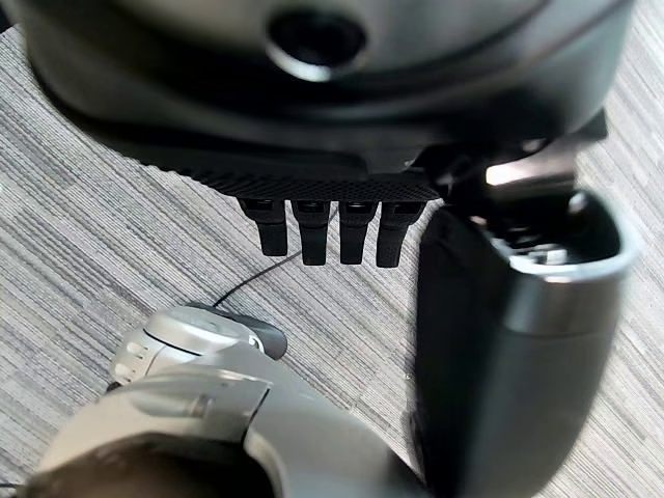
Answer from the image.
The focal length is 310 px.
point 366,328 camera depth: 25.6 inches
point-to-point distance point 605,349–point 229,370: 5.0 inches
farther from camera (point 605,349 vs point 180,251): Point 180,251
